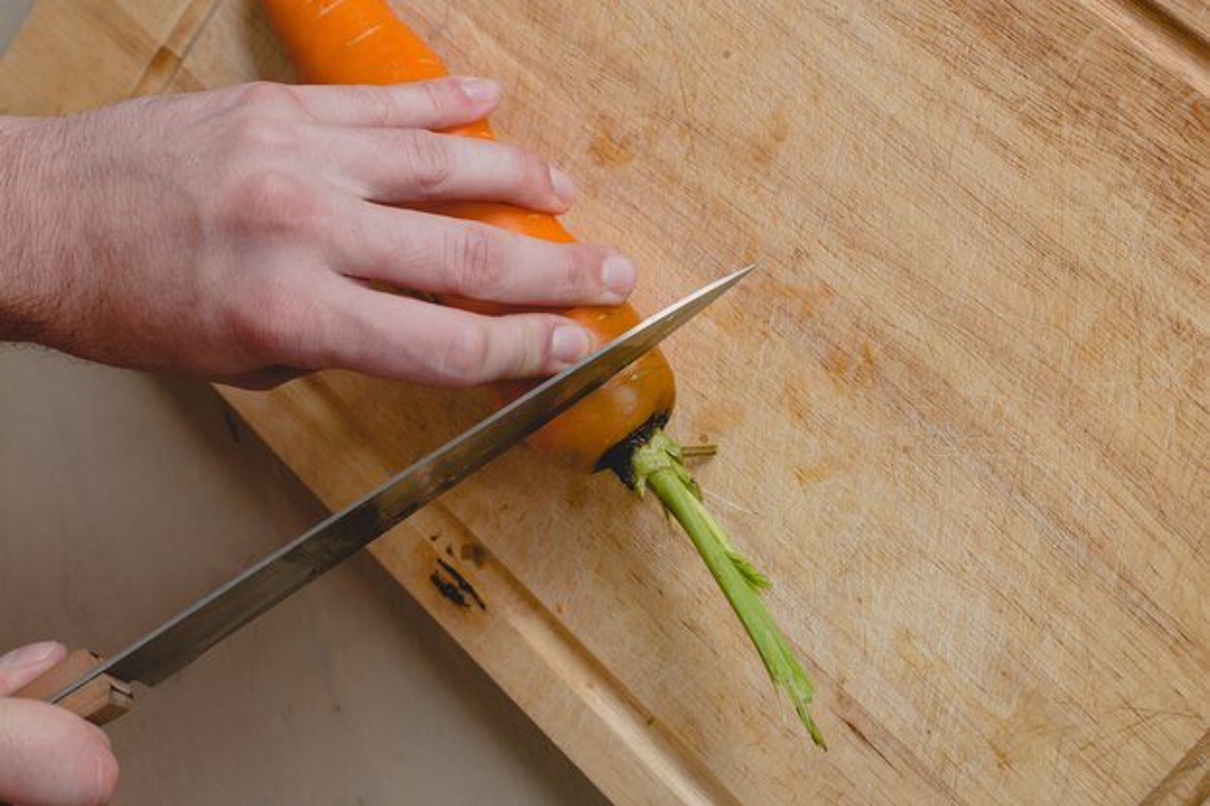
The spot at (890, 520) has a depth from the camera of 54 cm.
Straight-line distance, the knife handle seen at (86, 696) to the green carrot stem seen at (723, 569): 18 cm.
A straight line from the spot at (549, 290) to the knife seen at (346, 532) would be 9 cm long.
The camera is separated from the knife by 51 cm.
